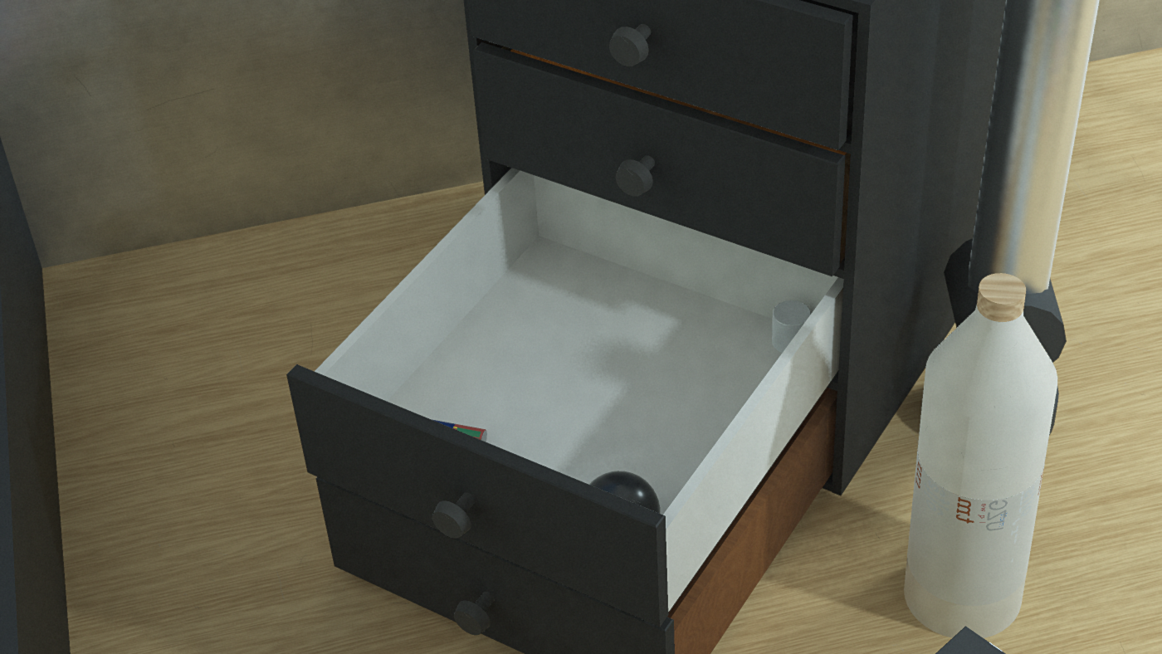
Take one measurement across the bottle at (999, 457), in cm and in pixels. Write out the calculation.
Physical span ~ 8.6 cm
Edges: (918, 449), (1044, 462)
Span in the image = sqrt((1044 - 918)**2 + (462 - 449)**2) = 127 px
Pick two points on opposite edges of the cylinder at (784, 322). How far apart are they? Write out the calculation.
Physical span ~ 3.5 cm
Edges: (772, 339), (799, 302)
Span in the image = sqrt((799 - 772)**2 + (339 - 302)**2) = 46 px
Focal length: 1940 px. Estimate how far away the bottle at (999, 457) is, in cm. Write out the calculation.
Distance = focal length * physical span / span in the image = 1940 * 8.6 / 127 = 131.4 cm
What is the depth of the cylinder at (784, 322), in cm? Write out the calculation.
Distance = focal length * physical span / span in the image = 1940 * 3.5 / 46 = 147.6 cm
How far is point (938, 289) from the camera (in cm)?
160.5
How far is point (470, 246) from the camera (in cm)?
151.3
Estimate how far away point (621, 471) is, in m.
1.343
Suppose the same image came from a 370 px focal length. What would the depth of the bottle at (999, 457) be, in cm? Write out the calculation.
Distance = focal length * physical span / span in the image = 370 * 8.6 / 127 = 25.1 cm
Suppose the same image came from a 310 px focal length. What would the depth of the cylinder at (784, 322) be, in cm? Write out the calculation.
Distance = focal length * physical span / span in the image = 310 * 3.5 / 46 = 23.6 cm
